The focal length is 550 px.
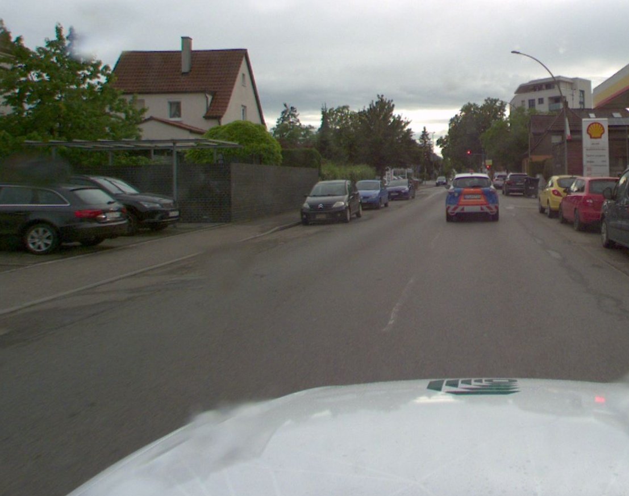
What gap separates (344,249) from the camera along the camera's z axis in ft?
40.9

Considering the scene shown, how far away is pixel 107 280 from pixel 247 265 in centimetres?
219

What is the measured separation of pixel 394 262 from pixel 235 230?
8562mm

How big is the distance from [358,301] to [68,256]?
7.99 meters

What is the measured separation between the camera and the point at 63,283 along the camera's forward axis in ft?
34.4

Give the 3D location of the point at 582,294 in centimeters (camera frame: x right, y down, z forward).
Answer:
(331, 62, 640)

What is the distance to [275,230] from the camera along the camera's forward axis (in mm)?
17974

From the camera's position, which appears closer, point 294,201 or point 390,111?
point 294,201

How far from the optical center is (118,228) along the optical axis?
13.6 metres

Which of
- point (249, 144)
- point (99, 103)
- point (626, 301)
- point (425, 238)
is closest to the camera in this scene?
point (626, 301)

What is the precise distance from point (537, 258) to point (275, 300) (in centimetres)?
469

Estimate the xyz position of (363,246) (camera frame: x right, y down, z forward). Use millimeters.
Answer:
(1184, -39, 12574)

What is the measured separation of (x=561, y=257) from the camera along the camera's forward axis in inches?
362

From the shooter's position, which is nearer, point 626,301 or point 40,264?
point 626,301

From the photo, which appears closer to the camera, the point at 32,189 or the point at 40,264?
the point at 40,264

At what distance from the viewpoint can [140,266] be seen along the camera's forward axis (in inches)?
468

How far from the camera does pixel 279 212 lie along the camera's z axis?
24035 millimetres

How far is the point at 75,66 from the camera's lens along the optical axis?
24.2 metres

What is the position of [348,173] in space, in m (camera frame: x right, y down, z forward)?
(2.28, -4.58, 35.07)

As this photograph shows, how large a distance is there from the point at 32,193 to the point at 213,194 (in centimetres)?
690

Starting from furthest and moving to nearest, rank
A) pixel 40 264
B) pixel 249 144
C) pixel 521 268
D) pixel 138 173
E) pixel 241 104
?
pixel 241 104, pixel 249 144, pixel 138 173, pixel 40 264, pixel 521 268

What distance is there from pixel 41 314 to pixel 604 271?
760 cm

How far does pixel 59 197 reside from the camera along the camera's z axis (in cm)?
1306
